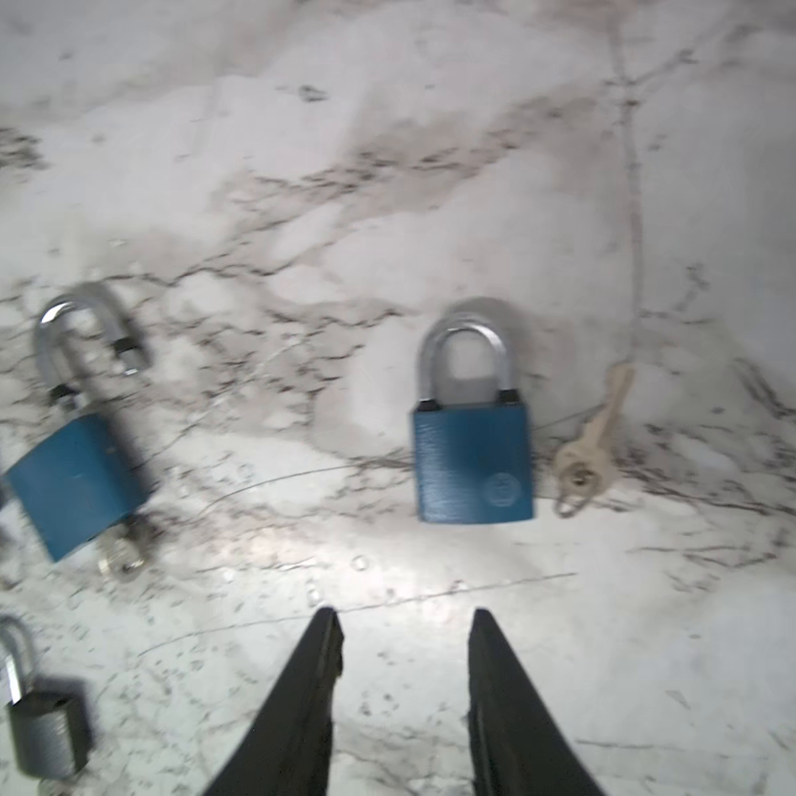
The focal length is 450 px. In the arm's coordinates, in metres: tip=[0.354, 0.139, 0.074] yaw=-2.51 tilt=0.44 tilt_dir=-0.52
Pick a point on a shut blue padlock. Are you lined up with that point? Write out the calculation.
Shut blue padlock: at (473, 461)
Spot straight below the gripper: (435, 521)
Error right in the picture: about 0.014 m
Error up in the picture: about 0.024 m
Picture right, in the arm's axes = (cos(yaw), sin(yaw)) = (cos(-2.51), sin(-2.51)) = (-0.807, -0.590)
Picture up, in the arm's axes = (-sin(yaw), cos(yaw)) = (0.590, -0.807)
Move = error right * picture right + error up * picture up = 0.014 * (-0.807, -0.590) + 0.024 * (0.590, -0.807) = (0.003, -0.028) m
Target = tip + move = (0.354, 0.139) + (0.003, -0.028) = (0.357, 0.111) m
Length of the move = sqrt(0.003^2 + (-0.028)^2) = 0.028 m
Lined up (within 0.02 m)? 0.028 >= 0.02, so no
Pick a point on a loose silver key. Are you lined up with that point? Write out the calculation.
Loose silver key: at (588, 447)
Spot straight below the gripper: (435, 521)
Error right in the picture: about 0.050 m
Error up in the picture: about 0.026 m
Picture right, in the arm's axes = (cos(yaw), sin(yaw)) = (cos(-2.51), sin(-2.51)) = (-0.807, -0.590)
Picture up, in the arm's axes = (-sin(yaw), cos(yaw)) = (0.590, -0.807)
Move = error right * picture right + error up * picture up = 0.050 * (-0.807, -0.590) + 0.026 * (0.590, -0.807) = (-0.025, -0.050) m
Target = tip + move = (0.354, 0.139) + (-0.025, -0.050) = (0.329, 0.089) m
Length of the move = sqrt((-0.025)^2 + (-0.050)^2) = 0.056 m
Lined up (within 0.02 m)? 0.056 >= 0.02, so no
